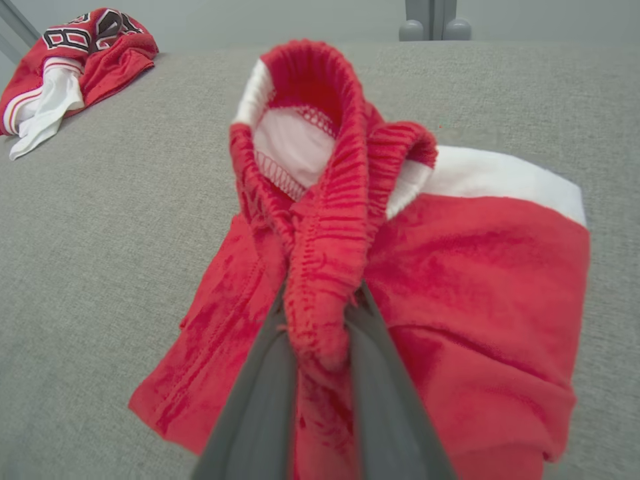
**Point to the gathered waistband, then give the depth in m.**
(327,219), 0.087 m

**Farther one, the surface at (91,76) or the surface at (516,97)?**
the surface at (91,76)

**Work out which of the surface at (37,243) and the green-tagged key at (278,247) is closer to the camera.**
no green-tagged key in this image

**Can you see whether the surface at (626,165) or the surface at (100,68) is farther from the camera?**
the surface at (100,68)

